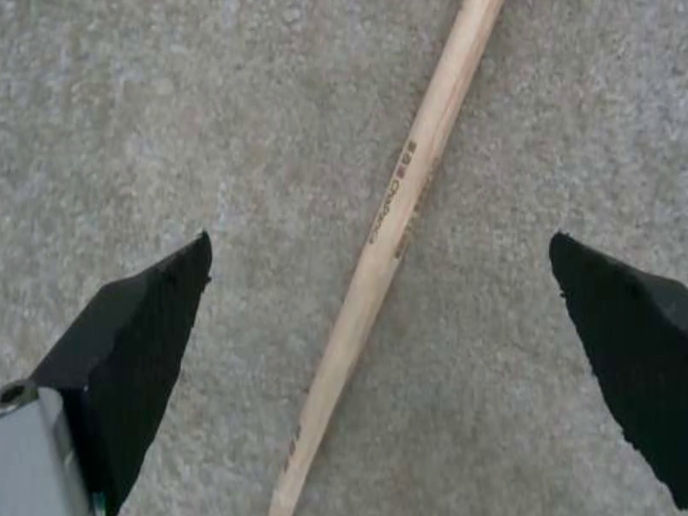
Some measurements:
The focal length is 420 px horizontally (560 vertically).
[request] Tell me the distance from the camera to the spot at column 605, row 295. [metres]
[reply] 0.100
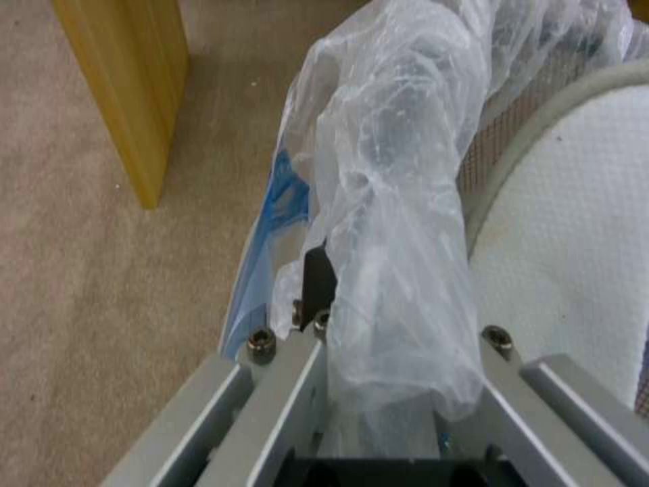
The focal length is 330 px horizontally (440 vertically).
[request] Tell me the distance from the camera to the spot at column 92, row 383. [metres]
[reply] 0.445
